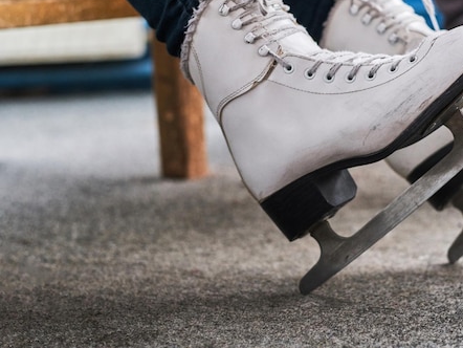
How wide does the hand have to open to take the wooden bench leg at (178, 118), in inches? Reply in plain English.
I'd estimate 2.4 inches.
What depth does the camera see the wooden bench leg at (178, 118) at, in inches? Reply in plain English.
Roughly 65.9 inches from the viewpoint.
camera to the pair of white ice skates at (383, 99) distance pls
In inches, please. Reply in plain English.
About 38.6 inches.
